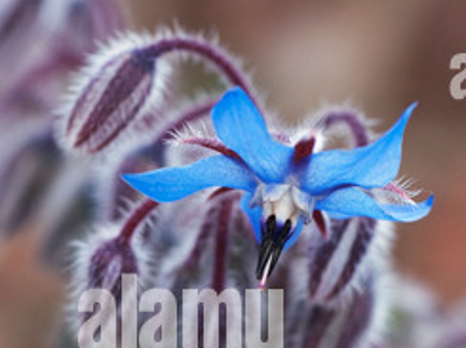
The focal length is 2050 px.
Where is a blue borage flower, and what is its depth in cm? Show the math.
Location: (288, 175)
Edges: (124, 175), (432, 198)
Apparent size = √((432 - 124)² + (198 - 175)²) = 309 px
True size ≈ 2.3 cm
Distance = focal length · true size / apparent size = 2050 · 2.3 / 309 = 15.3 cm
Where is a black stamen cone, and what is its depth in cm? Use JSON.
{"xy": [272, 246], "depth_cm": 15.9}
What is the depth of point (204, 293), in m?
0.17
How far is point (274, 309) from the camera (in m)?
0.18
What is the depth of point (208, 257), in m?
0.17
